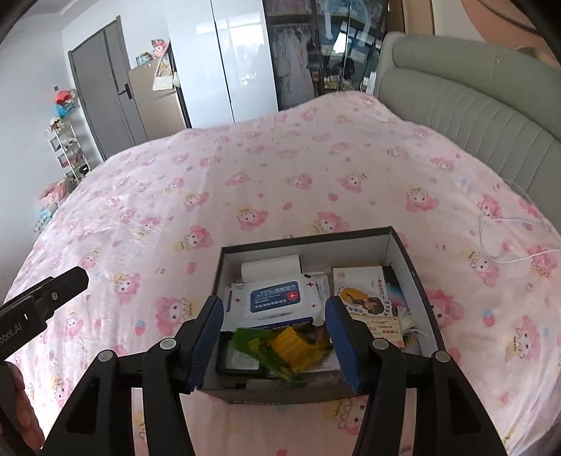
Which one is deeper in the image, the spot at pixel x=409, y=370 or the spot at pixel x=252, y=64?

spot at pixel x=252, y=64

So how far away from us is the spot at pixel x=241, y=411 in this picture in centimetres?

24.7

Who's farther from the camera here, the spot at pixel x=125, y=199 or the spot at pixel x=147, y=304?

spot at pixel x=125, y=199

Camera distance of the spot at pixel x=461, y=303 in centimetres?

26.2

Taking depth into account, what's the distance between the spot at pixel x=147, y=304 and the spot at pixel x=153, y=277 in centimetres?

7.1

